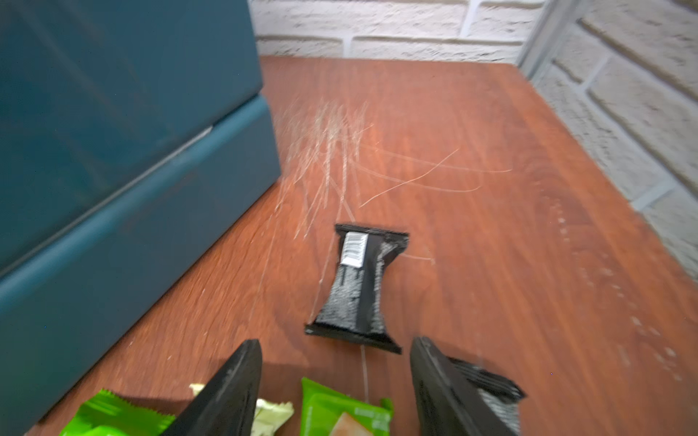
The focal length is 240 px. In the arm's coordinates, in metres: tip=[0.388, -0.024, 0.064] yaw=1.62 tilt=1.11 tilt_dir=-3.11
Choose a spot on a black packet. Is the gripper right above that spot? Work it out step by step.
Black packet: pixel (357, 287)
Spot straight below the gripper: (338, 372)
Error right in the picture ≈ 0.009 m
Error up in the picture ≈ 0.035 m
Picture right, in the arm's axes = (cos(yaw), sin(yaw)) = (cos(1.62), sin(1.62)) = (-0.049, 0.999)
Picture up, in the arm's axes = (-sin(yaw), cos(yaw)) = (-0.999, -0.049)
Move = error right × picture right + error up × picture up = 0.009 × (-0.049, 0.999) + 0.035 × (-0.999, -0.049) = (-0.035, 0.007) m
Goal = tip + move = (0.388, -0.024) + (-0.035, 0.007) = (0.353, -0.017) m
Distance to move = √((-0.035)² + 0.007²) = 0.036 m
Lined up (within 0.02 m)? 0.036 ≥ 0.02, so no
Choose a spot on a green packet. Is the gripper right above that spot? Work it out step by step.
Green packet: pixel (342, 407)
Spot straight below the gripper: (338, 372)
Error right in the picture ≈ 0.001 m
Error up in the picture ≈ -0.015 m
Picture right, in the arm's axes = (cos(yaw), sin(yaw)) = (cos(1.62), sin(1.62)) = (-0.049, 0.999)
Picture up, in the arm's axes = (-sin(yaw), cos(yaw)) = (-0.999, -0.049)
Move = error right × picture right + error up × picture up = 0.001 × (-0.049, 0.999) + (-0.015) × (-0.999, -0.049) = (0.015, 0.002) m
Goal = tip + move = (0.388, -0.024) + (0.015, 0.002) = (0.403, -0.022) m
Distance to move = √(0.015² + 0.002²) = 0.015 m
Lined up (within 0.02 m)? 0.015 < 0.02, so yes
